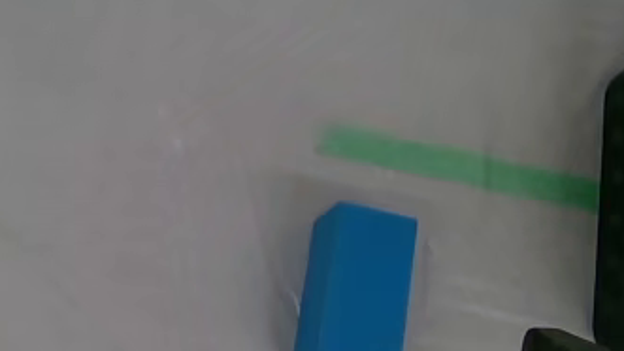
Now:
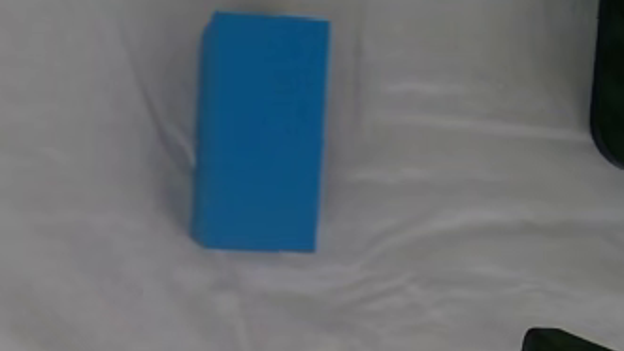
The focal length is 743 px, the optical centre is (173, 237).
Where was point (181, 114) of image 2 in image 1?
[292, 273]
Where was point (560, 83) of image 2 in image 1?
[569, 291]
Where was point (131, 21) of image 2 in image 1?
[262, 202]
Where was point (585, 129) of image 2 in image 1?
[588, 328]
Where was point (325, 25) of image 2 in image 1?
[414, 221]
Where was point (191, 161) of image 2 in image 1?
[295, 309]
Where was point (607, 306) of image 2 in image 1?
out of view
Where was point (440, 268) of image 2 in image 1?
out of view
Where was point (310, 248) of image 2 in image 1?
out of view
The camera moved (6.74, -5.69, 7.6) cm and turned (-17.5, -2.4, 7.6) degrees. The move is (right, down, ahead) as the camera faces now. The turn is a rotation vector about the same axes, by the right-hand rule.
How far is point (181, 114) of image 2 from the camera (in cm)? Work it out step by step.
In image 1: (292, 273)
Lens distortion: small
With the camera's turn undone = (292, 273) rotated by (17.5, 2.4, -7.6) degrees = (318, 22)
Shift in x = 318 - 181 = 137 px
Pixels from centre = 318 - 173 = 145 px
Depth = (focal length * move right - pixels from centre * move ahead) / shift = (743 * 6.74 - 145 * 7.6) / 137 = (5007.82 - 1102) / 137 = 3905.82 / 137 = 28.5 cm
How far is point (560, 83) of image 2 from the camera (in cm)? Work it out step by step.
In image 1: (569, 291)
Lens distortion: small
With the camera's turn undone = (569, 291) rotated by (17.5, 2.4, -7.6) degrees = (614, 1)
Shift in y = 1 - 83 = -82 px
Pixels from centre = 1 - 237 = -236 px
Depth = (focal length * move down - pixels from centre * move ahead) / shift = (743 * (-5.69) - (-236) * 7.6) / (-82) = (-4227.67 - (-1793.6)) / (-82) = -2434.07 / (-82) = 29.7 cm
